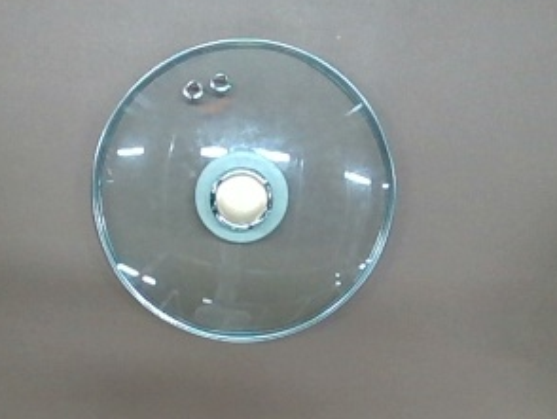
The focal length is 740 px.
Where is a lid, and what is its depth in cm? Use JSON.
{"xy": [247, 177], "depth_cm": 56.6}
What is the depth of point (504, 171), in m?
0.577
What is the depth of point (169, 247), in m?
0.598
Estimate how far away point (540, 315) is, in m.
0.593
